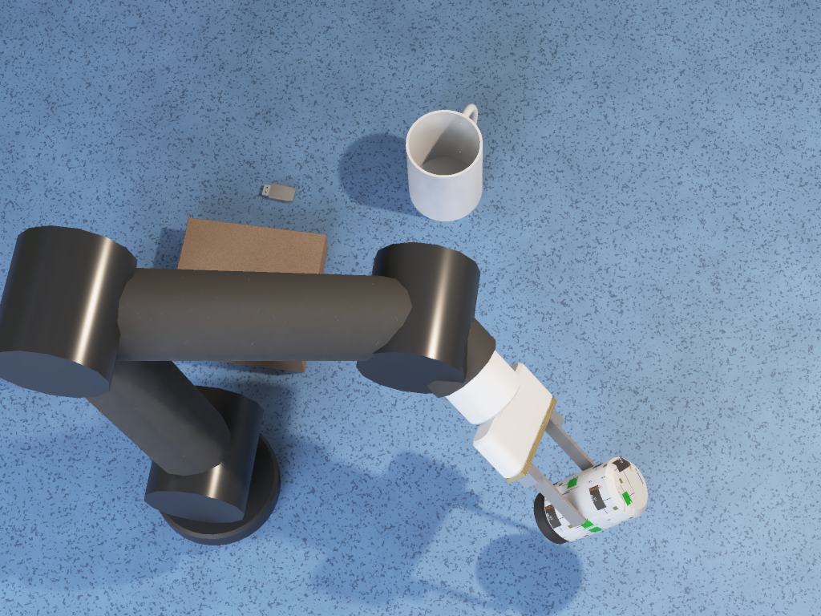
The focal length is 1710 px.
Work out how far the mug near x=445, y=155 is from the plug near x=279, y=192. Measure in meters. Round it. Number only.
0.2
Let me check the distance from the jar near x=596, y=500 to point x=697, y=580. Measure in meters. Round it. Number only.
0.2
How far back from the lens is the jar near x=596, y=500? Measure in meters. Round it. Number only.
1.7
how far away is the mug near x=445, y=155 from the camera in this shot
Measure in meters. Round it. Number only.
2.1
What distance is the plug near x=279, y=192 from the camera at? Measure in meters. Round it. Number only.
2.1
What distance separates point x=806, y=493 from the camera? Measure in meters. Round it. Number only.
1.9
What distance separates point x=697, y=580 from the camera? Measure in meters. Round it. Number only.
1.9
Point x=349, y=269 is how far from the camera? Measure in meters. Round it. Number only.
2.0
